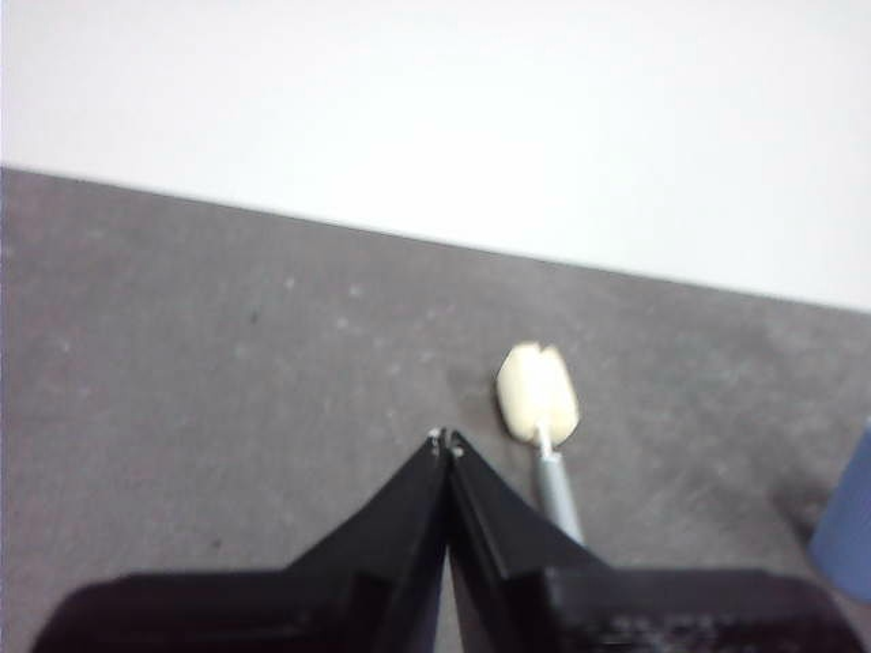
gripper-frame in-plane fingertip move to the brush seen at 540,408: Right: 3 inches, down: 6 inches.
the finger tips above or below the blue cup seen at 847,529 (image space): Above.
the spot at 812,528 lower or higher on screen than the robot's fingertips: Lower.
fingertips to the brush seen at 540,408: 13 inches.
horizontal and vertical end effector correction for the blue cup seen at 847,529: Right: 10 inches, down: 8 inches.
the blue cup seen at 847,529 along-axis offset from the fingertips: 9 inches.
